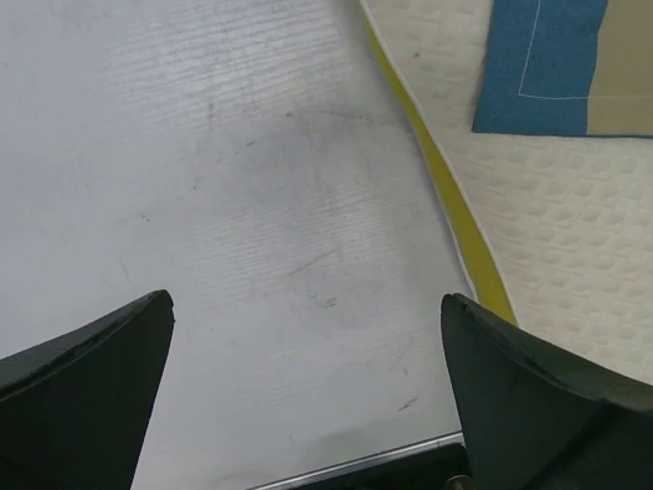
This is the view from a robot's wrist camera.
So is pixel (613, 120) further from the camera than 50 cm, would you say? No.
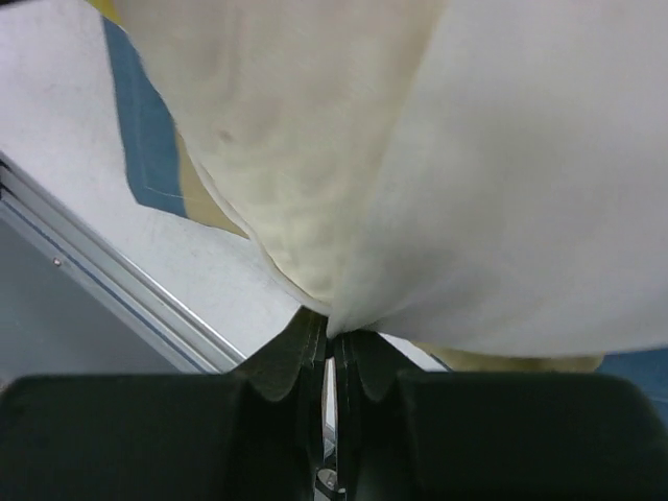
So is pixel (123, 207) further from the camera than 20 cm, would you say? Yes.
